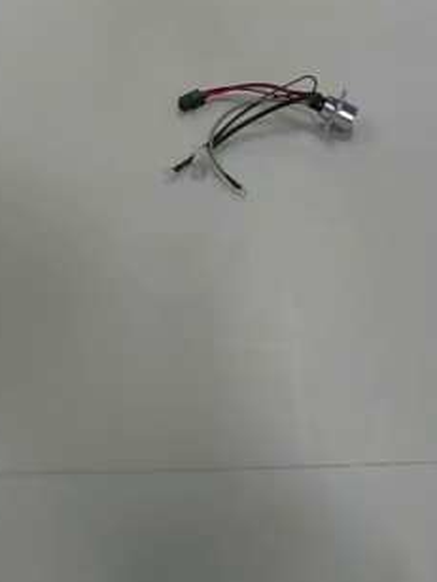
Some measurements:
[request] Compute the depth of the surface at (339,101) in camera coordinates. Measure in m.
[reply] 0.706 m
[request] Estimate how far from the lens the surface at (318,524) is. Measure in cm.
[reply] 48.7 cm
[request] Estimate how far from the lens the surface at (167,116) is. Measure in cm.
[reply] 72.3 cm
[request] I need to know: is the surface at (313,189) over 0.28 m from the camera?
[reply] yes
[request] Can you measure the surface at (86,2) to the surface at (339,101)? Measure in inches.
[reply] 13.7 in
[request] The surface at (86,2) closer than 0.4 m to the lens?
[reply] no
